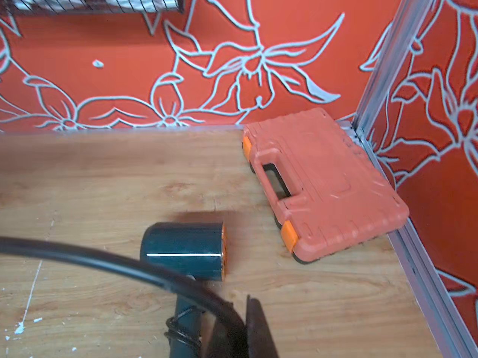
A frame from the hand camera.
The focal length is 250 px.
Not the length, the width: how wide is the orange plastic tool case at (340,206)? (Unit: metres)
0.193 metres.

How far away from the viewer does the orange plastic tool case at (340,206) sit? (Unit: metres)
0.388 metres.

